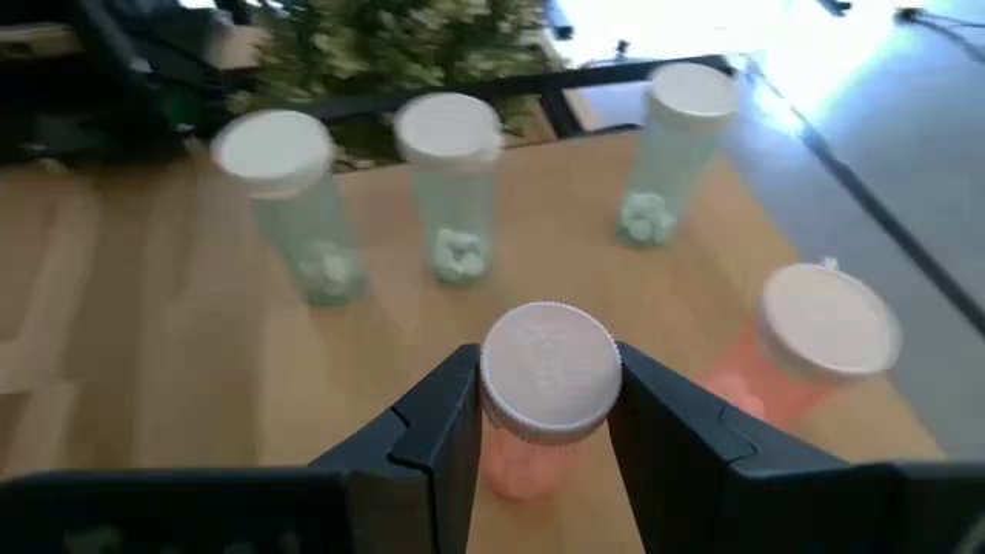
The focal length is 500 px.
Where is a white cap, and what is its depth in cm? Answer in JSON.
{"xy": [551, 362], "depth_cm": 9.3}
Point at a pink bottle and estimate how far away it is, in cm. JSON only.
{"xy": [819, 343], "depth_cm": 9.6}
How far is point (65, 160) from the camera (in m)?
0.41
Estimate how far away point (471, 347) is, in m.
0.10
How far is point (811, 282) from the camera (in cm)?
10.4
